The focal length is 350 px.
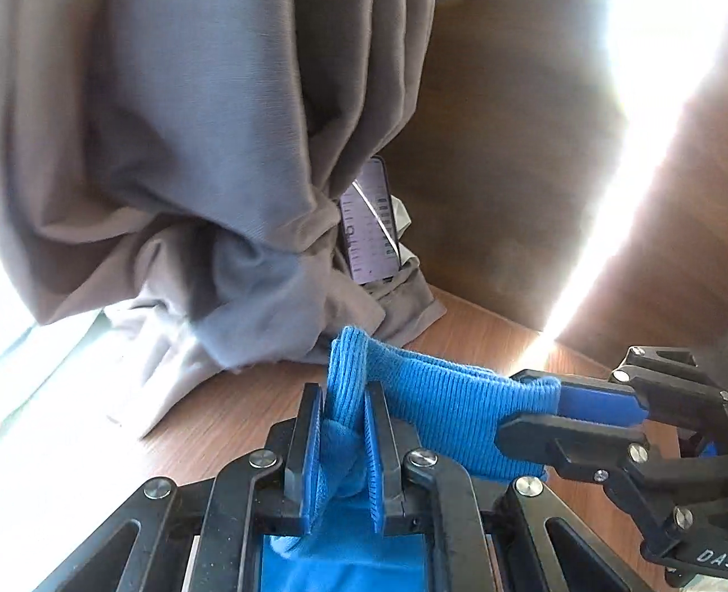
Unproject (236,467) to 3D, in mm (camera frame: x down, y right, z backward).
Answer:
(41, -30, -70)

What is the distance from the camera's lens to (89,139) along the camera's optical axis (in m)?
0.142

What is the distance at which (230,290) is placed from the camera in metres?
0.226

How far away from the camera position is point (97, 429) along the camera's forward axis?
0.700ft

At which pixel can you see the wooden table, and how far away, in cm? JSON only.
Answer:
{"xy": [233, 408], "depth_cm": 26.7}

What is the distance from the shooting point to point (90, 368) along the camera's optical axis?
256 millimetres

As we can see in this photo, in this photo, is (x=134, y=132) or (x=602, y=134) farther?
(x=602, y=134)

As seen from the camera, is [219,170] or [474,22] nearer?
[219,170]

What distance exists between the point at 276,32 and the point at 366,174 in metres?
0.272

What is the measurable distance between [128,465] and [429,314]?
334 mm

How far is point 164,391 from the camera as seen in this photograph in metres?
0.241

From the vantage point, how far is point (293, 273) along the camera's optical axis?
0.708 ft

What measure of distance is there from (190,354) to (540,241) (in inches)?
14.93

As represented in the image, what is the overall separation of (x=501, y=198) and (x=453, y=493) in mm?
354

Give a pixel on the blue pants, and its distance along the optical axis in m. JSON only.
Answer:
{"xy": [436, 402], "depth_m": 0.117}

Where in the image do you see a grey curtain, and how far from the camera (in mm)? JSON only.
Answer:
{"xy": [211, 109], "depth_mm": 122}

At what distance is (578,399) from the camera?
0.093 m

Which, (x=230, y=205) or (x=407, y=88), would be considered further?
(x=407, y=88)

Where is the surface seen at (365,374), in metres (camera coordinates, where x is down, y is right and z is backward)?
(0.027, 0.001, -0.115)

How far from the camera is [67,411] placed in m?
0.214
